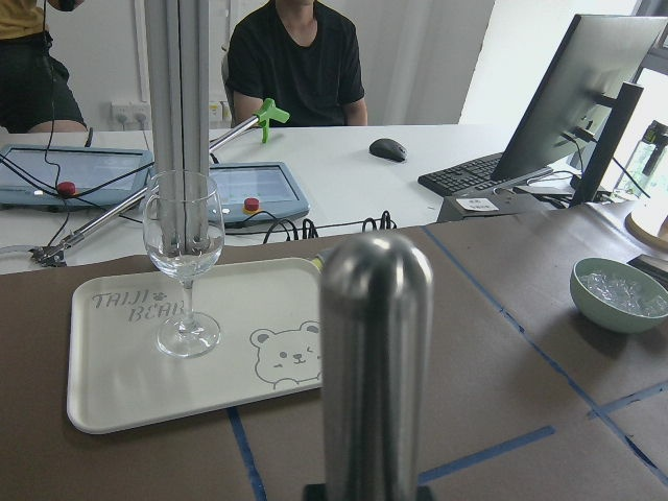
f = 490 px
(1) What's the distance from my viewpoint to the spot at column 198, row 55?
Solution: About 45.2 centimetres
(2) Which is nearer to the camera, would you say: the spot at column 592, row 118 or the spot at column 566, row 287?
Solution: The spot at column 566, row 287
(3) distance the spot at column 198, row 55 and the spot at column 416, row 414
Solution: About 43.6 centimetres
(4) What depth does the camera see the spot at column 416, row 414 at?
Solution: About 10.4 centimetres
